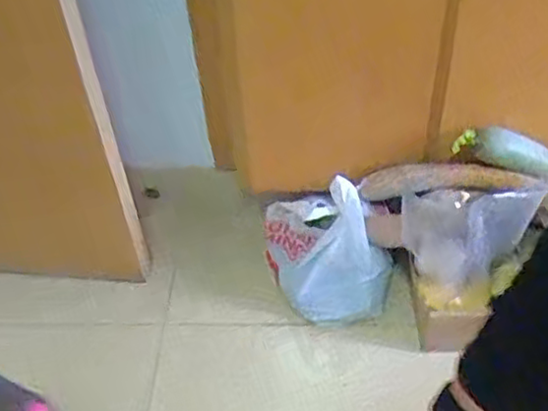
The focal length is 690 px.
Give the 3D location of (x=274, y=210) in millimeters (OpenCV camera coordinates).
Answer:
(1, 11, 1327)

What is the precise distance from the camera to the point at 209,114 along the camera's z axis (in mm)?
1465

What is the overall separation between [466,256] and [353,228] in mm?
206

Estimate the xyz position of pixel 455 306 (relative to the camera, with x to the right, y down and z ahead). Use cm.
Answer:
(33.2, 18.4, 123.8)

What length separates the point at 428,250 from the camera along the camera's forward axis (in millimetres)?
1198

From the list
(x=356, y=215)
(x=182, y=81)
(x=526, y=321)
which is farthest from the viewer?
(x=182, y=81)

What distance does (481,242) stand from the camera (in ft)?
3.86

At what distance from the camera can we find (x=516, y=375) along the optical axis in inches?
15.93

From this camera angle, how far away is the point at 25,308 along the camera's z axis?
4.667 feet

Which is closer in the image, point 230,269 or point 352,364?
point 352,364

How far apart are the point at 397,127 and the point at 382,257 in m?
0.43

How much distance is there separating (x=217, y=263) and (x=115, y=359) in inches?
11.02

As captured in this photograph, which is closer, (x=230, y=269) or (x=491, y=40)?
(x=491, y=40)

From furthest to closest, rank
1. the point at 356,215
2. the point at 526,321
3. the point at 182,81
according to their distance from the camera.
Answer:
1. the point at 182,81
2. the point at 356,215
3. the point at 526,321

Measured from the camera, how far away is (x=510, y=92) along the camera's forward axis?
1.39 metres

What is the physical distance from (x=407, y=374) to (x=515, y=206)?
372 mm

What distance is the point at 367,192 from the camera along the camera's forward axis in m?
1.30

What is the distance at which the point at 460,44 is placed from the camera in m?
1.25

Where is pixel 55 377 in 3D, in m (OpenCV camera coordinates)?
(-0.407, 0.322, 1.310)

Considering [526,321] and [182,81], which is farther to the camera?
[182,81]

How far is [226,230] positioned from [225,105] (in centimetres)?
25.3

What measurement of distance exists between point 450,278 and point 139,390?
60.4 centimetres

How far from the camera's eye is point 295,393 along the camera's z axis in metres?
1.28
